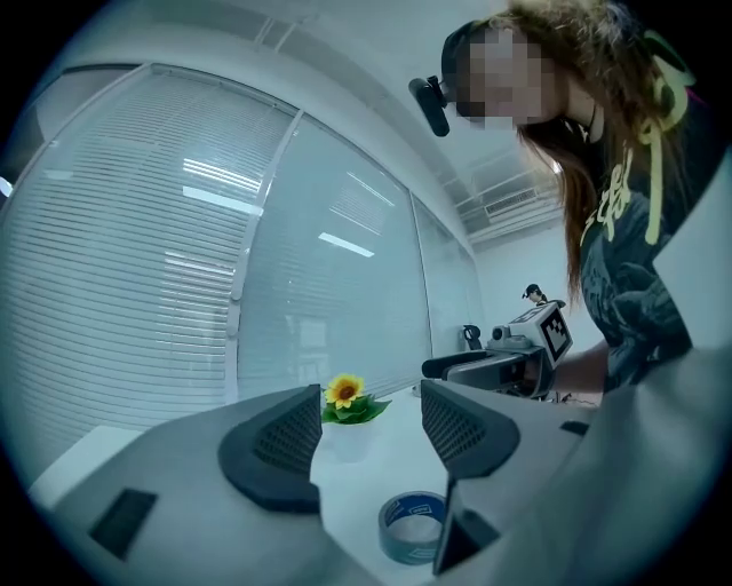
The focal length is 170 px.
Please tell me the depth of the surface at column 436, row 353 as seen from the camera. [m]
Roughly 1.11 m.
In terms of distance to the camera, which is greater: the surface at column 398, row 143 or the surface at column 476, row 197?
The surface at column 476, row 197.
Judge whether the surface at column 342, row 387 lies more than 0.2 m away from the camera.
yep
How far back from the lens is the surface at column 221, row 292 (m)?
Looks like 0.40 m.
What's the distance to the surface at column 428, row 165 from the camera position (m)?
I'd estimate 2.20 m.
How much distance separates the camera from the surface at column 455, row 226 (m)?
Roughly 2.35 m from the viewpoint.
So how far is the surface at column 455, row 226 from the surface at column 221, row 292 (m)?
Somewhere around 2.81 m.
